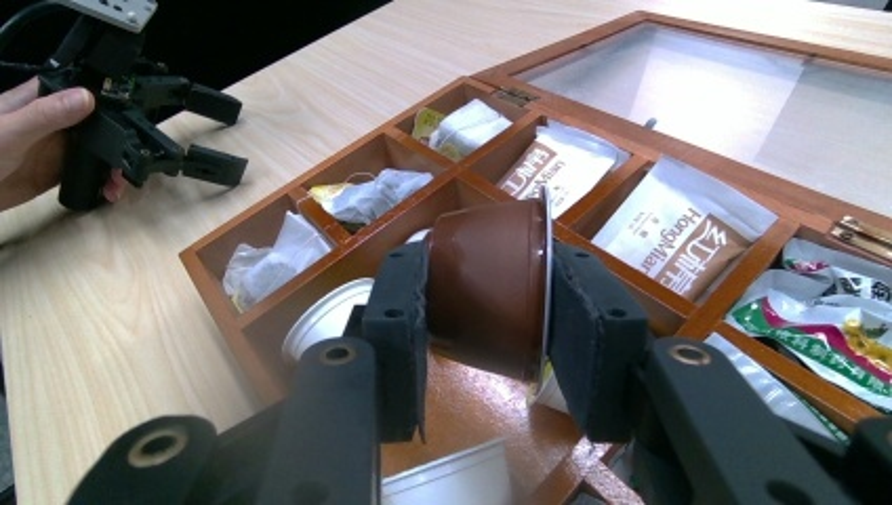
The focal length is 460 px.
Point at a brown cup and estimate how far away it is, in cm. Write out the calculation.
Position in the image: (487, 238)
Edge pixels: (488, 205), (488, 371)
Apparent size = 371 - 205 = 166 px
True size ≈ 4.0 cm
Depth = focal length × true size / apparent size = 460 × 4.0 / 166 = 11.1 cm
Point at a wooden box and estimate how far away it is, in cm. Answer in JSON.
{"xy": [478, 411], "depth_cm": 20.0}
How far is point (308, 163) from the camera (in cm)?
35.0
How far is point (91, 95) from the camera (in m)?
0.289
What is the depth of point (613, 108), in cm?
31.2
